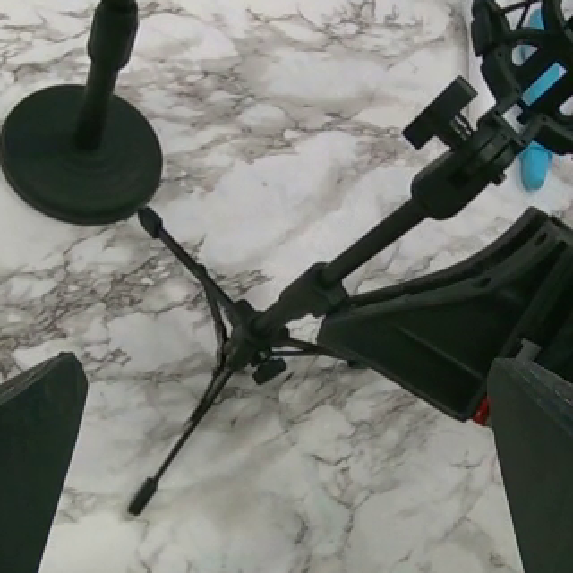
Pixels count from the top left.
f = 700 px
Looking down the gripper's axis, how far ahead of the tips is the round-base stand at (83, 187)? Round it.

27 cm

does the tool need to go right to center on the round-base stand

no

